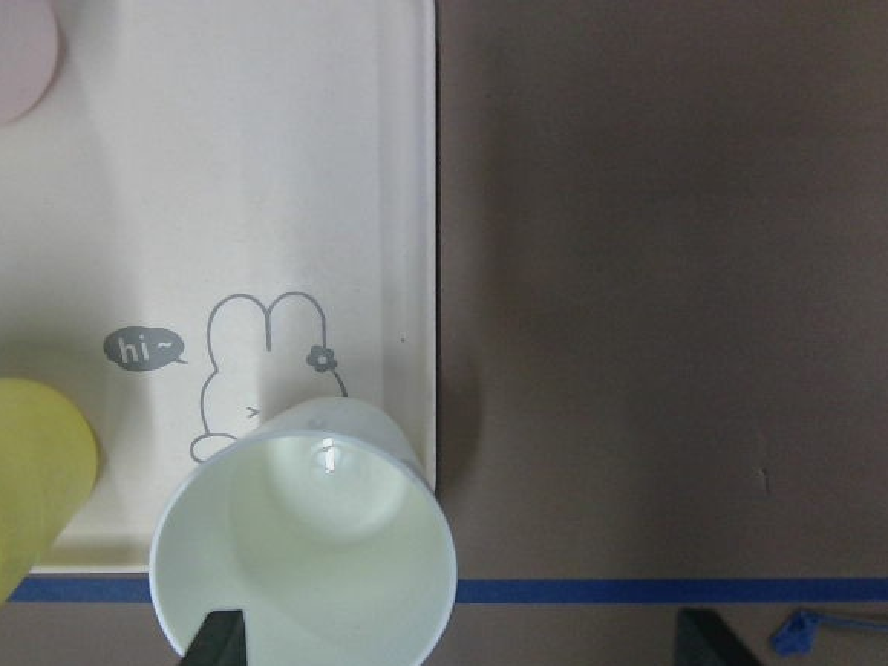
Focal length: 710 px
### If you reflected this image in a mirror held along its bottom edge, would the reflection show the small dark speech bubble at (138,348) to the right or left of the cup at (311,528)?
left

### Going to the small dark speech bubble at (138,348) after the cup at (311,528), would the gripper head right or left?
left

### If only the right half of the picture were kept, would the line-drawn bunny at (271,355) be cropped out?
yes

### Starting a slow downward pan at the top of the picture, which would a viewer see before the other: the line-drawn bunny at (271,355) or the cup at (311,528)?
the line-drawn bunny

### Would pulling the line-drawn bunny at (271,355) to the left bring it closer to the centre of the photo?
no

